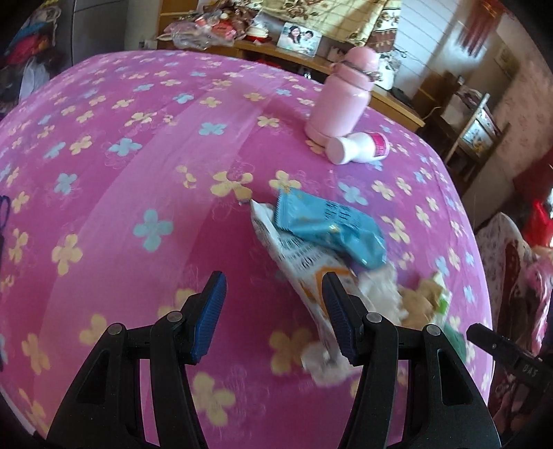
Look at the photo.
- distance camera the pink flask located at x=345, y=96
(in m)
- about 0.234 m
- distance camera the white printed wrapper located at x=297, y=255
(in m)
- about 0.158 m
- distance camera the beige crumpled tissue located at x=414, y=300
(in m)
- about 0.143 m
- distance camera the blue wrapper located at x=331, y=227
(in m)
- about 0.164 m
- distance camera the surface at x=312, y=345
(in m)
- about 0.133 m
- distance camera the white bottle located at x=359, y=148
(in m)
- about 0.272 m
